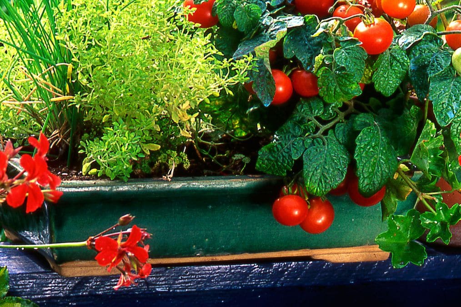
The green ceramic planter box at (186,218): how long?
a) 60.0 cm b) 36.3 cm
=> b
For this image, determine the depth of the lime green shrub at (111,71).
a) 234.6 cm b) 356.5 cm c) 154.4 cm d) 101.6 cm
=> d
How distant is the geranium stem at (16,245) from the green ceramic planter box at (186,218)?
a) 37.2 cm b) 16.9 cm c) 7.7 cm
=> b
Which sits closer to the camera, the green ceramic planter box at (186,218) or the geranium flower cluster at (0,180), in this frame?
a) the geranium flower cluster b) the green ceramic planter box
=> a
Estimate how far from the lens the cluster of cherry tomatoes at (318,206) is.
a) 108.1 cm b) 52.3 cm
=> a
